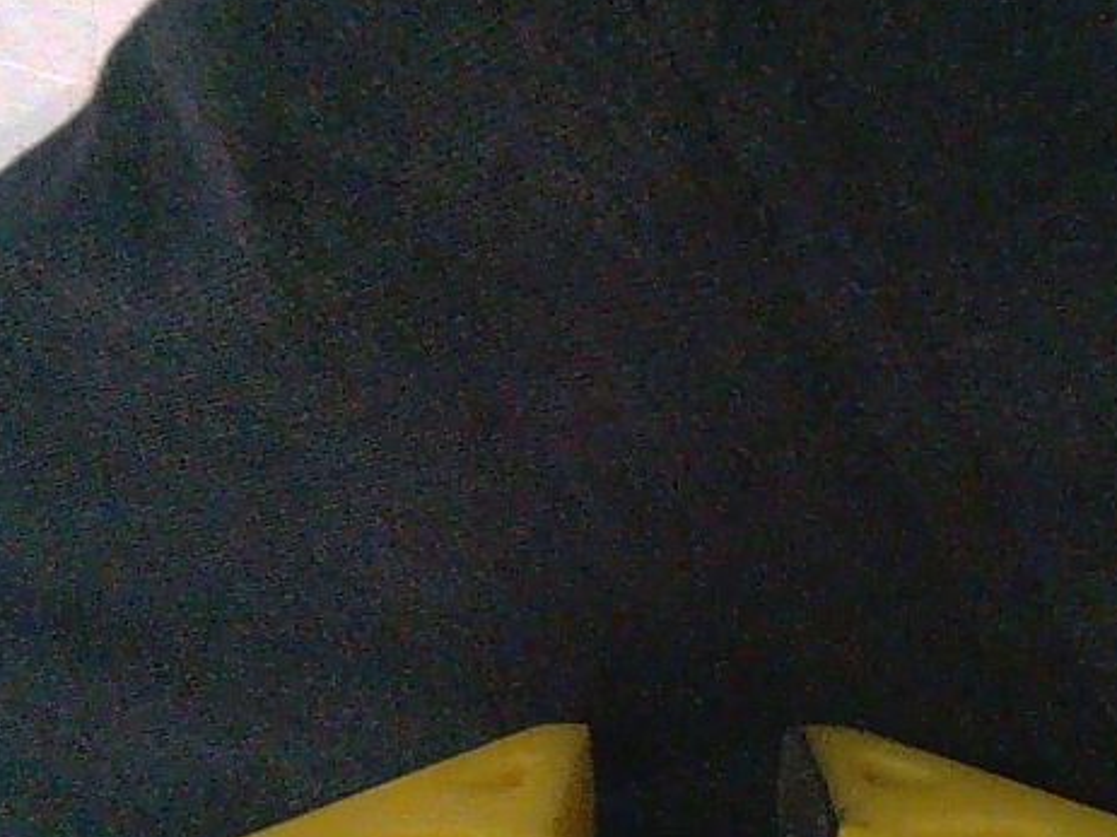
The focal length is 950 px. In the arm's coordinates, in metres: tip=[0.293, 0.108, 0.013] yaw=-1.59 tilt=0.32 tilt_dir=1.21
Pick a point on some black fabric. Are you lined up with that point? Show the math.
Black fabric: at (676, 293)
Where the gripper would land: (693, 773)
Offset right in the image ≈ -0.002 m
Offset up in the image ≈ 0.048 m
Image right, in the arm's axes = (cos(yaw), sin(yaw)) = (cos(-1.59), sin(-1.59)) = (-0.019, -1.000)
Image up, in the arm's axes = (-sin(yaw), cos(yaw)) = (1.000, -0.019)
Move = offset right × image right + offset up × image up = -0.002 × (-0.019, -1.000) + 0.048 × (1.000, -0.019) = (0.048, 0.001) m
Target = tip + move = (0.293, 0.108) + (0.048, 0.001) = (0.341, 0.109) m
Length of the move = √(0.048² + 0.001²) = 0.048 m
Lined up (within 0.02 m)? 0.048 ≥ 0.02, so no
